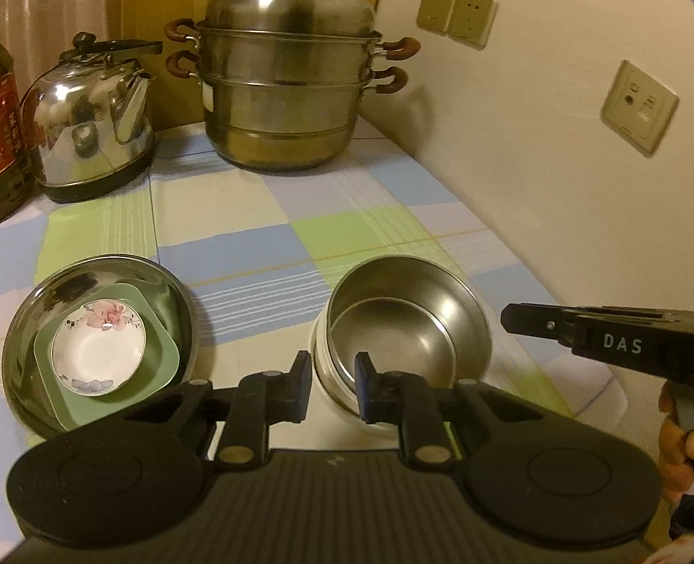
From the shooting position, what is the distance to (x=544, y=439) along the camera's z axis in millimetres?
59

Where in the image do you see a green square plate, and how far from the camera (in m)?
(158,360), 0.266 m

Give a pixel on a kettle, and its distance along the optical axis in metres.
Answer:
(92, 123), 0.325 metres

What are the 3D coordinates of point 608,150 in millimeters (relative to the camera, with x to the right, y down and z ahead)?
(326, -160, 296)

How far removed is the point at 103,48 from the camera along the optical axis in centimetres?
31.5

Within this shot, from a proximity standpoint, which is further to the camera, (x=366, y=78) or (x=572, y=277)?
(x=366, y=78)

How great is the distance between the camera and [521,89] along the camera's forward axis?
1.236 ft

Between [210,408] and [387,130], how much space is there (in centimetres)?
69.3

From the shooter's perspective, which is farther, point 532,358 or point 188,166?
point 188,166

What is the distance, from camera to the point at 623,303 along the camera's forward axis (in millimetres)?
328

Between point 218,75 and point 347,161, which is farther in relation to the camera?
point 347,161

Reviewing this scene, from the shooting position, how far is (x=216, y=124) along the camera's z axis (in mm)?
439

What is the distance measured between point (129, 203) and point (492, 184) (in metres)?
0.550

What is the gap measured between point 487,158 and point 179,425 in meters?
0.540

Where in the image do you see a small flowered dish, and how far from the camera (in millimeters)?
(99, 348), 254 millimeters

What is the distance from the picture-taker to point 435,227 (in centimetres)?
47.4

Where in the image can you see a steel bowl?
[407,325]

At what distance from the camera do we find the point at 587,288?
37.7 cm

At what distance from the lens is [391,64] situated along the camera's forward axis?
584 millimetres

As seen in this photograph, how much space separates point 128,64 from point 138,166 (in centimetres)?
16.7

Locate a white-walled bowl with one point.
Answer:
[335,397]

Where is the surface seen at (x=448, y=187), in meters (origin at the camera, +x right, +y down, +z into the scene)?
(0.182, -0.168, 0.567)

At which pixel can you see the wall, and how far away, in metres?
(547, 172), 0.391 metres
